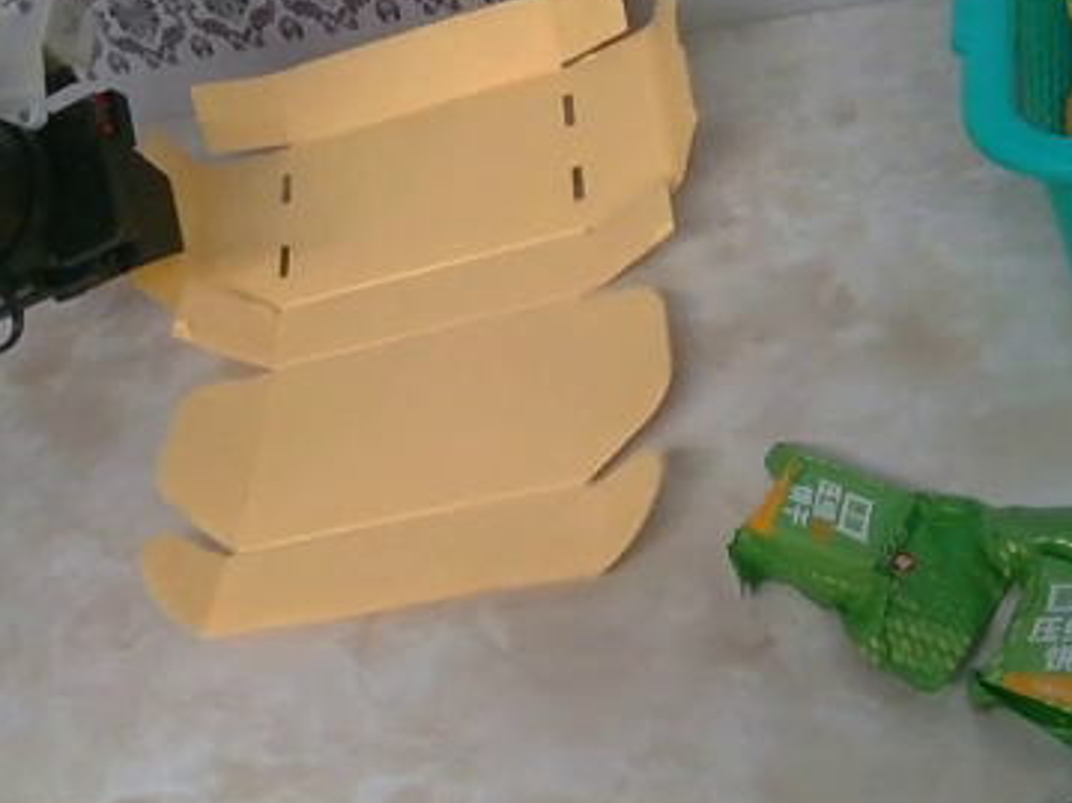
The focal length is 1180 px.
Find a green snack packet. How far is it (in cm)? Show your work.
Position in the image: (885, 556)
Edges: (769, 498), (990, 617)
Size in the image = sqrt((990 - 769)^2 + (617 - 498)^2) = 251 px
True size: about 7.0 cm
Depth = focal length * true size / size in the image = 1180 * 7.0 / 251 = 32.9 cm
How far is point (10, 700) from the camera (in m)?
0.44
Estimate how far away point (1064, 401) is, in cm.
37.4
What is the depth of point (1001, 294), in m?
0.41
